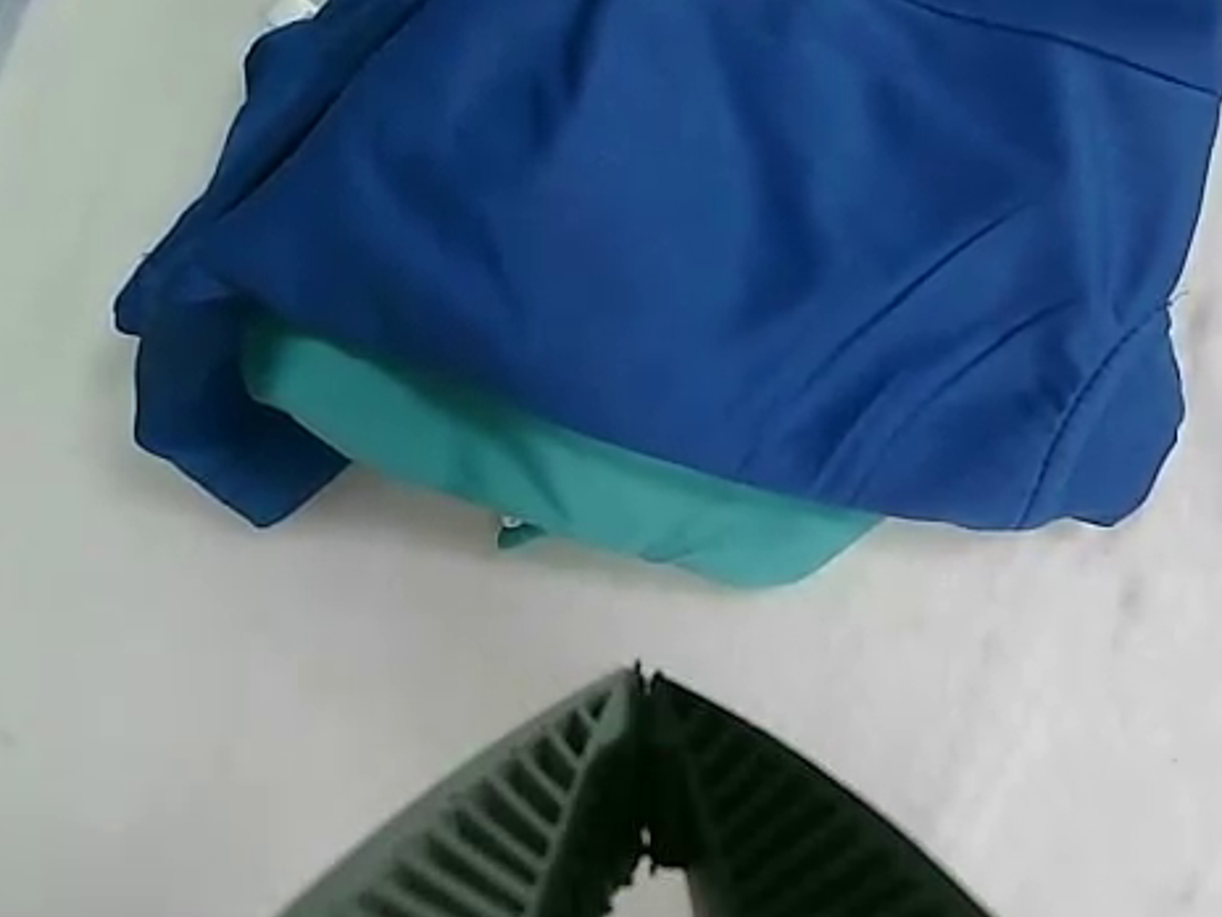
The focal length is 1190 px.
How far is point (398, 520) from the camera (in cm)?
32.4
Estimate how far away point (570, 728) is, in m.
0.122
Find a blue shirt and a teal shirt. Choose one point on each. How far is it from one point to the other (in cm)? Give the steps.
Blue shirt: at (741, 198), depth ≈ 26.0 cm
Teal shirt: at (585, 488), depth ≈ 27.3 cm
Difference across the image ≈ 7.3 cm
Depth difference = 27.3 − 26.0 = 1.3 cm
Distance = √(difference across the image² + depth difference²) = √(7.3² + 1.3²) = 7.4 cm
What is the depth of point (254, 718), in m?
0.325
